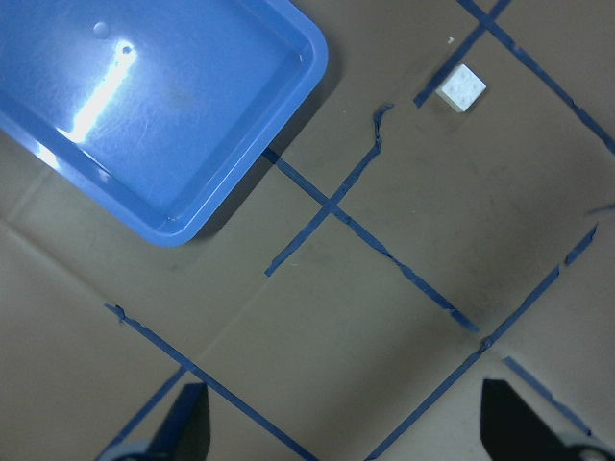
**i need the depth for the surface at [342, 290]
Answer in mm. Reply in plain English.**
The surface at [342, 290] lies at roughly 488 mm from the camera.

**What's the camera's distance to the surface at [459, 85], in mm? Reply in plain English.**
The distance between the lens and the surface at [459, 85] is 430 mm.

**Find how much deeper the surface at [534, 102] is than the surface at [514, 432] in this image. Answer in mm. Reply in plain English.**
From the camera, the surface at [534, 102] is more distant than the surface at [514, 432] by 332 mm.

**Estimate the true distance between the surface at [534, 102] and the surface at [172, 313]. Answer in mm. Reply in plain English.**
The distance from the surface at [534, 102] to the surface at [172, 313] is 440 mm.

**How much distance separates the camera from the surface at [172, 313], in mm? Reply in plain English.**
In this image, the depth of the surface at [172, 313] is roughly 491 mm.

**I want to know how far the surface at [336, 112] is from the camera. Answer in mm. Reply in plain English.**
The distance from the camera to the surface at [336, 112] is 453 mm.

